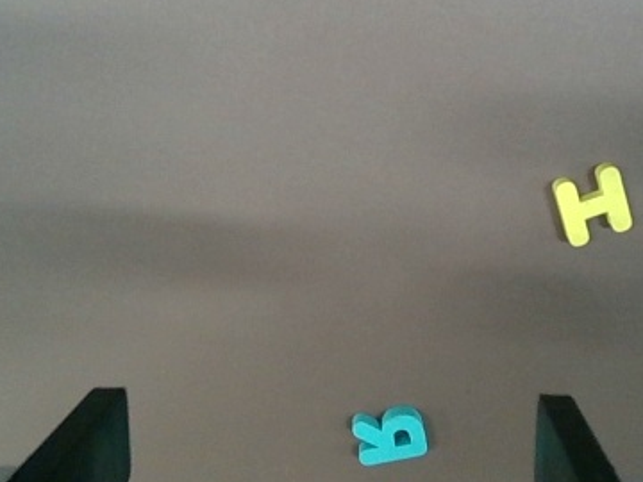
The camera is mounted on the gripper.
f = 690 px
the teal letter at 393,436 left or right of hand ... Right.
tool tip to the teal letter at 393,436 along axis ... 0.17 m.
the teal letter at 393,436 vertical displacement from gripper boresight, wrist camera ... 0.09 m down.
